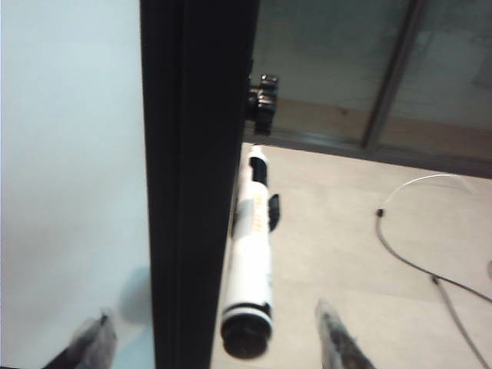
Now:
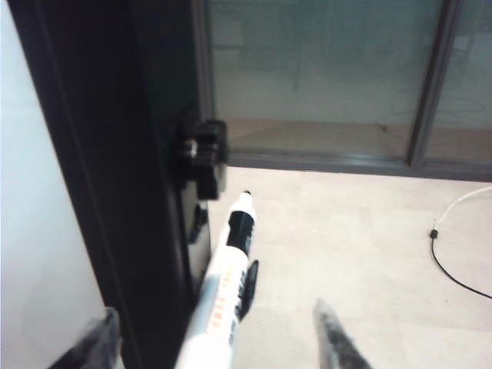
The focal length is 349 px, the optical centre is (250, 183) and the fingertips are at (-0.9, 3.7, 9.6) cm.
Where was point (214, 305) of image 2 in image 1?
[253, 219]
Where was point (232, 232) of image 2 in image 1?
[255, 172]
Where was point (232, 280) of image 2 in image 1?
[262, 205]
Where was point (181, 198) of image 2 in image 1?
[243, 130]
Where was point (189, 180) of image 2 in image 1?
[247, 119]
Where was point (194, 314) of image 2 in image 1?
[237, 224]
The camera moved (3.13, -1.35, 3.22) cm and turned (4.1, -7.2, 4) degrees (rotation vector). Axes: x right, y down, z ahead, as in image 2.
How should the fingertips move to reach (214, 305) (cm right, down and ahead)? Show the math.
Match in image 1: (253, 219)
Lens distortion: small
With the camera's turn undone = (253, 219) rotated by (-4.1, 7.2, -4) degrees = (301, 243)
Shift in x = 301 - 214 = 87 px
Pixels from centre = 301 - 250 = 51 px
Depth = (focal length * move right - pixels from centre * move ahead) / shift = (349 * 3.13 - 51 * 3.22) / 87 = (1092.37 - 164.22) / 87 = 928.15 / 87 = 10.7 cm
Right of the camera = (x - centre x) * depth / focal length = (214 - 250) * 10.7 / 349 = -1.1 cm
Down from the camera = (y - centre y) * depth / focal length = (305 - 183) * 10.7 / 349 = 3.7 cm
From the fingertips = (right, down, depth) - fingertips = (-1.1, 3.7, 10.7) - (-0.9, 3.7, 9.6) = (-0.2, 0.0, 1.1) cm
If I closed now, would that point be between the fingertips? maybe
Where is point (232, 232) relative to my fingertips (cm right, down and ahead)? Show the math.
Match in image 1: (255, 172)
Lens distortion: small
With the camera's turn undone = (255, 172) rotated by (-4.1, 7.2, -4) degrees = (299, 195)
Shift in x = 299 - 232 = 67 px
Pixels from centre = 299 - 250 = 49 px
Depth = (focal length * move right - pixels from centre * move ahead) / shift = (349 * 3.13 - 49 * 3.22) / 67 = (1092.37 - 157.78) / 67 = 934.59 / 67 = 13.9 cm
Right of the camera = (x - centre x) * depth / focal length = (232 - 250) * 13.9 / 349 = -0.7 cm
Down from the camera = (y - centre y) * depth / focal length = (232 - 183) * 13.9 / 349 = 2.0 cm
From the fingertips = (right, down, depth) - fingertips = (-0.7, 2.0, 13.9) - (-0.9, 3.7, 9.6) = (0.2, -1.7, 4.3) cm
If I closed now, would that point be between the fingertips? no
